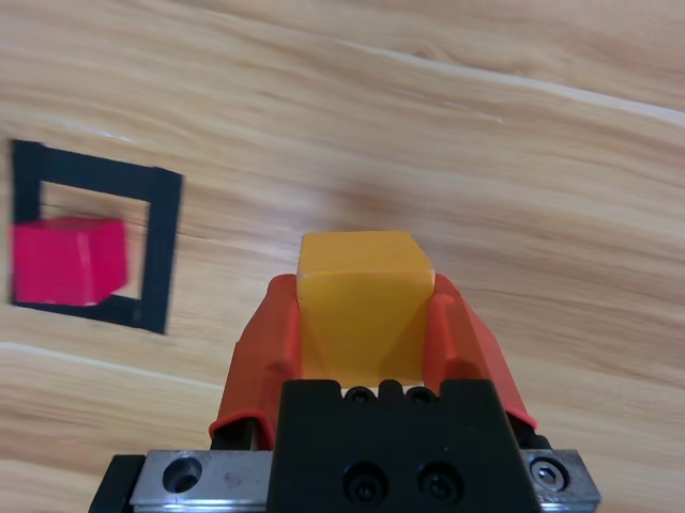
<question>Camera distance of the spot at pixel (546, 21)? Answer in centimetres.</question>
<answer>21.5 cm</answer>
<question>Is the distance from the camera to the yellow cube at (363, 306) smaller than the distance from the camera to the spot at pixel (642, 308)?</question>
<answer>Yep</answer>
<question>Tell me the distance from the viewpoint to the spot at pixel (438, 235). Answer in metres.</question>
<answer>0.244 m</answer>
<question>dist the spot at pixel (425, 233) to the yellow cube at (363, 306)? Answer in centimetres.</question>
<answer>12.7 cm</answer>
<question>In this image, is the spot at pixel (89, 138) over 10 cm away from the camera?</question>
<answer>Yep</answer>
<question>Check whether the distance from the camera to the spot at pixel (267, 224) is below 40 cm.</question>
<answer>Yep</answer>
